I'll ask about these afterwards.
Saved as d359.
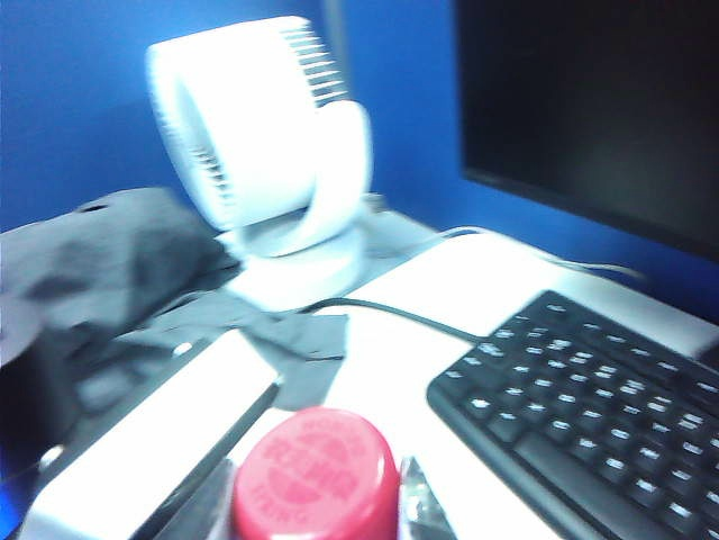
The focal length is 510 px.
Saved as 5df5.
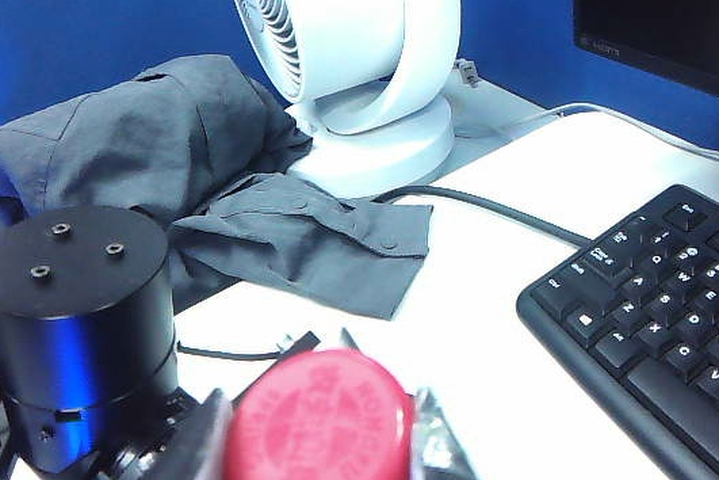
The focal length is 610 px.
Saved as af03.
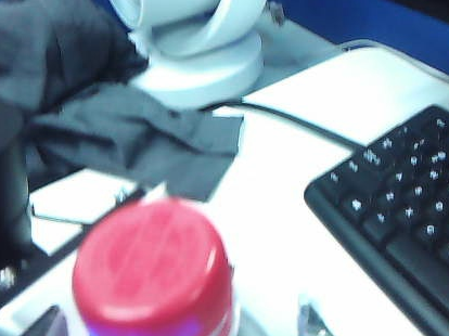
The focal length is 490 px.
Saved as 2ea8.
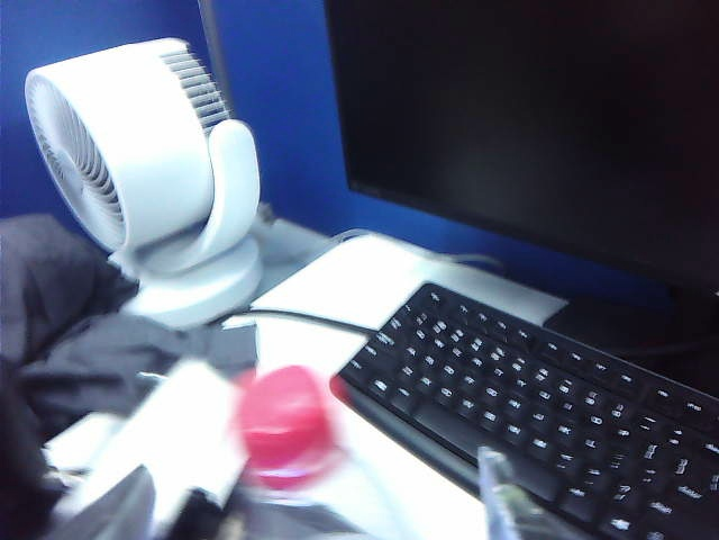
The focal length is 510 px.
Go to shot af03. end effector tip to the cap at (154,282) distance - 0.015m
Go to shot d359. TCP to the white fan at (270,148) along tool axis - 0.391m
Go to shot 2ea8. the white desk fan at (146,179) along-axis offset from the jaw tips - 0.383m
